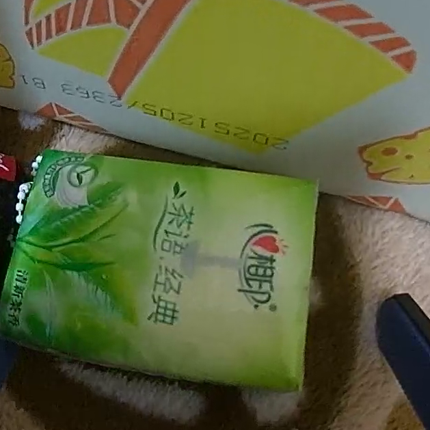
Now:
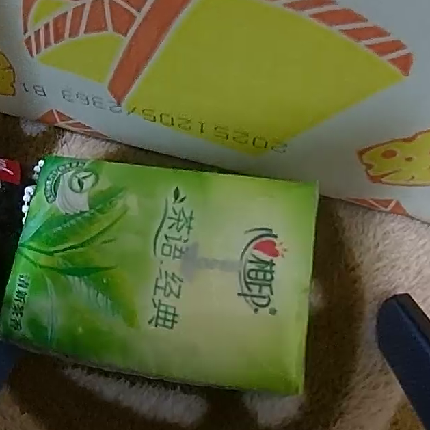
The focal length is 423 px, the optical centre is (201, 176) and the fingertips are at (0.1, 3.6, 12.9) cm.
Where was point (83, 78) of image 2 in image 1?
[83, 71]
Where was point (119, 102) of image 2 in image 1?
[119, 96]
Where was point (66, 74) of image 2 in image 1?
[67, 67]
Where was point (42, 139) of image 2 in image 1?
[40, 133]
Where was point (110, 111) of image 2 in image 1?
[110, 105]
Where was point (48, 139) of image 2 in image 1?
[46, 133]
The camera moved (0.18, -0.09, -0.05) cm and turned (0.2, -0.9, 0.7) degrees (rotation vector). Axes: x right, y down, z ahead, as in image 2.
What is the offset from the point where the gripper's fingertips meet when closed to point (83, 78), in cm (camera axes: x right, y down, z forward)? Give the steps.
Match in image 1: (83, 71)
Lens distortion: small
Without the rotation = (83, 71) rotated by (-0.2, 0.9, -0.7) degrees = (89, 74)
Parallax in x = 89 - 83 = 6 px, too small to triangulate
Depth by eye ~ 11.0 cm
Right of the camera ~ -3.2 cm
Down from the camera ~ -2.7 cm
Offset = (right, down, depth) - fingertips = (-3.2, -2.7, 11.0) - (0.1, 3.6, 12.9) = (-3.3, -6.3, -1.9) cm
Between the fingers? no
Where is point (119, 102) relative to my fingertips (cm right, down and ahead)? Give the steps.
Match in image 1: (119, 96)
Lens distortion: small
Without the rotation = (119, 96) rotated by (-0.2, 0.9, -0.7) degrees = (125, 99)
Parallax in x = 125 - 119 = 6 px, too small to triangulate
Depth by eye ~ 11.5 cm
Right of the camera = (x - centre x) * depth / focal length = (119 - 201) * 11.5 / 423 = -2.2 cm
Down from the camera = (y - centre y) * depth / focal length = (102 - 176) * 11.5 / 423 = -2.0 cm
Offset = (right, down, depth) - fingertips = (-2.2, -2.0, 11.5) - (0.1, 3.6, 12.9) = (-2.3, -5.6, -1.4) cm
Between the fingers? no
